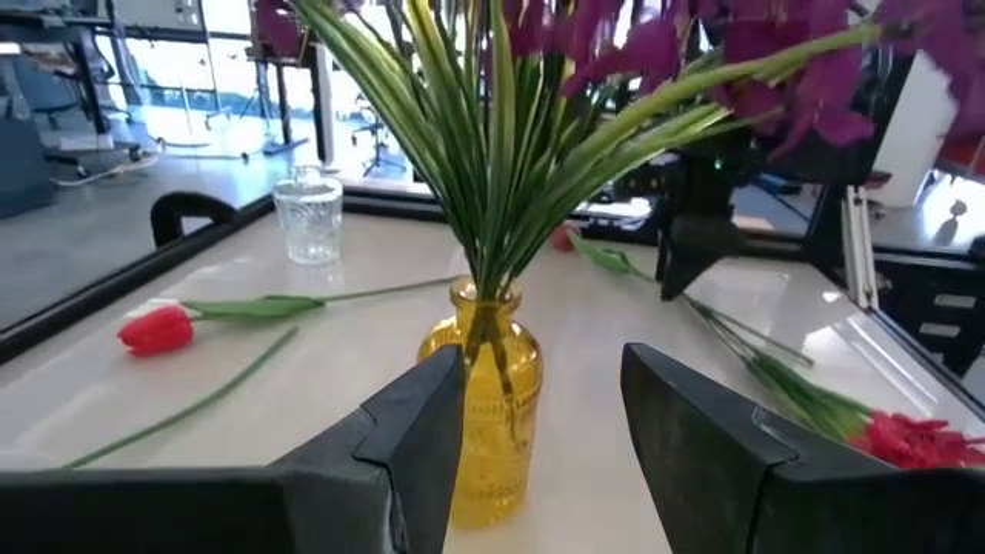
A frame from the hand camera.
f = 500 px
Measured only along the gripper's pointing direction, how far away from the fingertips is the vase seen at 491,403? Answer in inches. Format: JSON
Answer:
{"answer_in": 3.4}
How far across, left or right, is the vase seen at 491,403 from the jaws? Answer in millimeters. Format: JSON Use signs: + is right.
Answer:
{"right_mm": -13}
